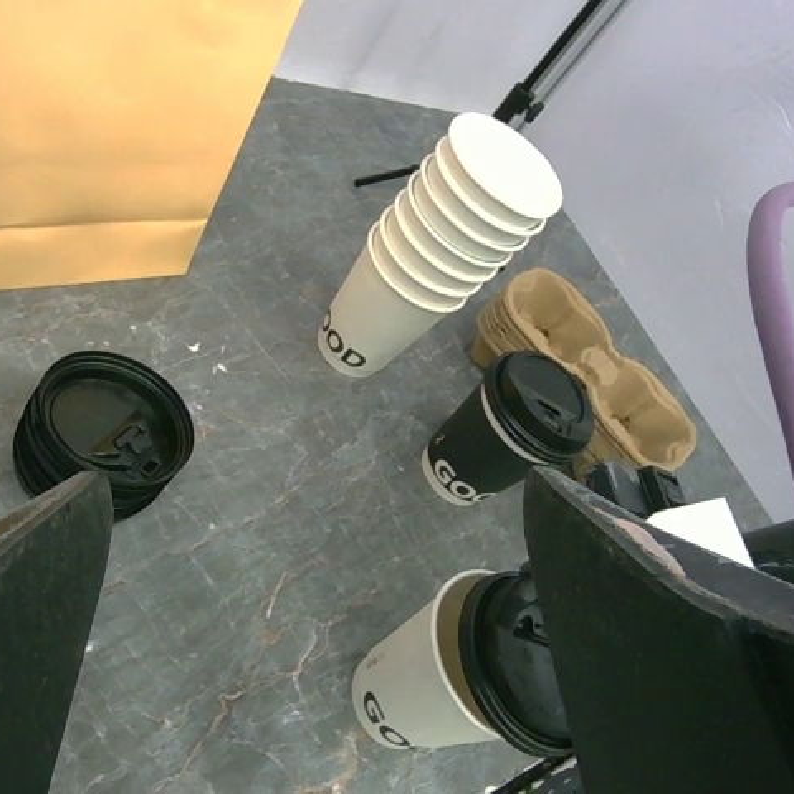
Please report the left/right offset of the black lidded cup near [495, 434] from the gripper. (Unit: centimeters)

12.2 cm to the right

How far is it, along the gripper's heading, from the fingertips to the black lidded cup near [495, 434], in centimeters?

21.4 cm

